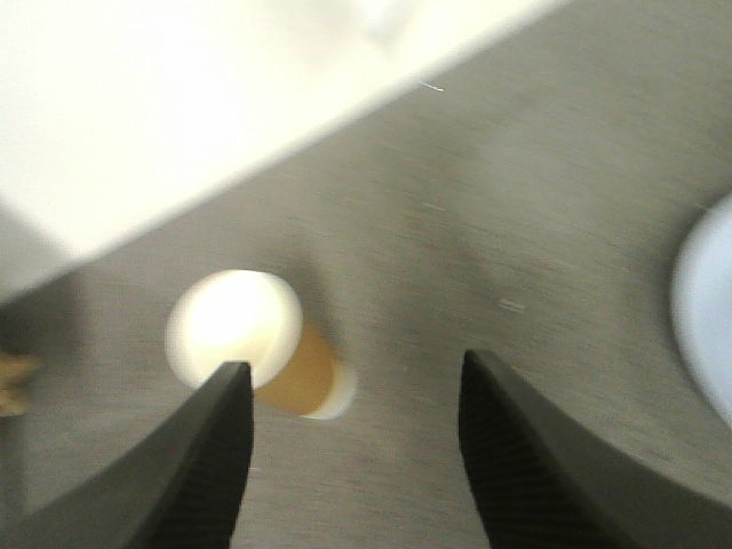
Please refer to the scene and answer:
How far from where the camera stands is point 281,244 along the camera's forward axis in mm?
532

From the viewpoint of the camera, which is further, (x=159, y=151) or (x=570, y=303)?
(x=159, y=151)

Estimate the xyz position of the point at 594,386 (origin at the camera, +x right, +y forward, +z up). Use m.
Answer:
(0.163, 0.384, -0.091)

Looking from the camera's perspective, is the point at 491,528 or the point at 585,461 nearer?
the point at 585,461

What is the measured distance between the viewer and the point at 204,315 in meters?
0.382

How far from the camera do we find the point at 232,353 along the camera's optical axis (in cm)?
37.1

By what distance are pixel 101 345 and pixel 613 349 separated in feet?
1.621

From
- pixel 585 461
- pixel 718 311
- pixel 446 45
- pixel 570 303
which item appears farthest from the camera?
pixel 446 45

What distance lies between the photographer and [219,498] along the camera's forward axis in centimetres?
9.3

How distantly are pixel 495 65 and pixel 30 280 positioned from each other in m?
0.576

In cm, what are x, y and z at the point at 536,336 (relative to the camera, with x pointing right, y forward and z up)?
(13.4, 41.3, -6.3)

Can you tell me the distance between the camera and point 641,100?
0.467 m

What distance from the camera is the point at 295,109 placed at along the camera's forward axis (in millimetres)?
590

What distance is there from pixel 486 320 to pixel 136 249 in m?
0.418

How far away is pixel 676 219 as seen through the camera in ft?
1.353

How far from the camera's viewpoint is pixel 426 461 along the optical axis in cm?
40.7

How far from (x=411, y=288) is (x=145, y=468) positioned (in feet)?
1.304

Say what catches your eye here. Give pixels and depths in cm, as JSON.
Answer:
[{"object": "cup", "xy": [249, 334], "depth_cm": 36.4}]
